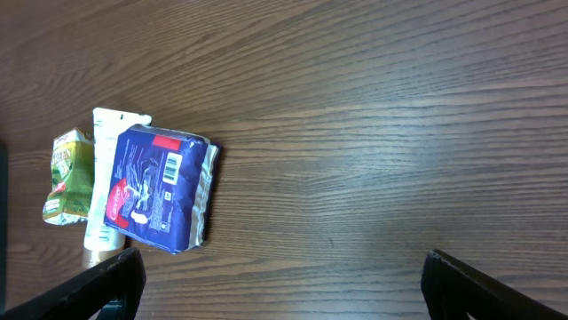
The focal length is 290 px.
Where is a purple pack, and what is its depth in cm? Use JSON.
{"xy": [166, 158], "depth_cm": 31.5}
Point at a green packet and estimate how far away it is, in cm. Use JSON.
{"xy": [66, 207], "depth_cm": 38.0}
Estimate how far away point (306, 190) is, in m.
0.315
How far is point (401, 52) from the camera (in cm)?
28.6
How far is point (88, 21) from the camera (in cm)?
46.8
